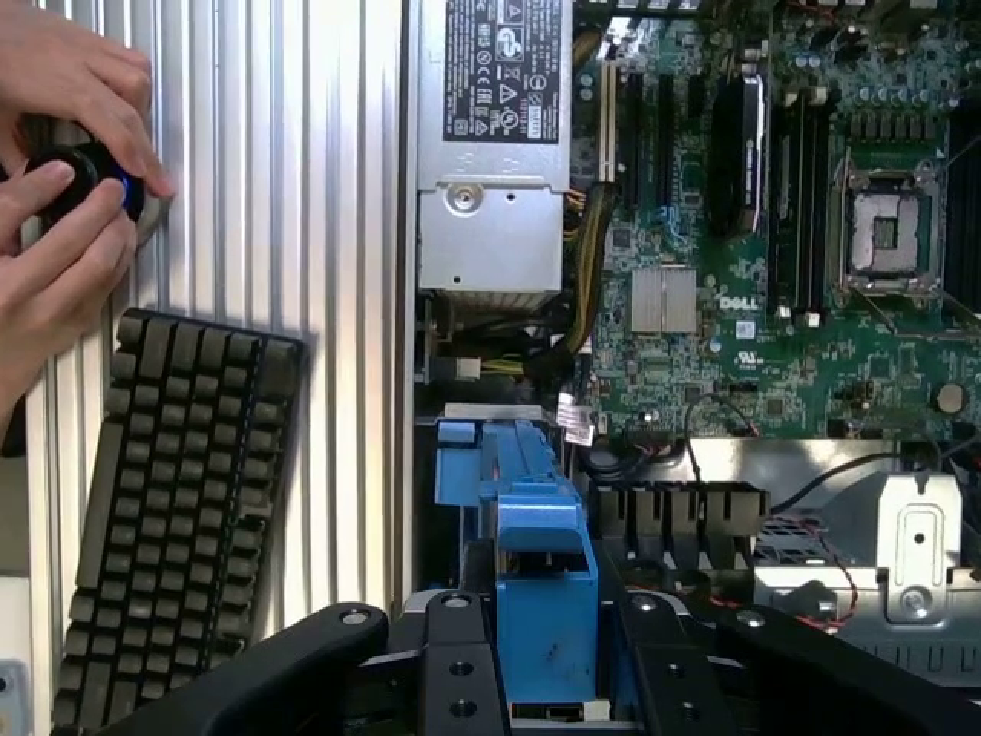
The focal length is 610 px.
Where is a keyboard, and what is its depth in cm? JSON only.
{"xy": [169, 506], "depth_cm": 40.5}
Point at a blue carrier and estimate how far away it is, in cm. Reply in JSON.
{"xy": [535, 535], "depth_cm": 12.2}
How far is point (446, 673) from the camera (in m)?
0.084
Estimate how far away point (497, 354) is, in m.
0.368
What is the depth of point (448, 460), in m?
0.279
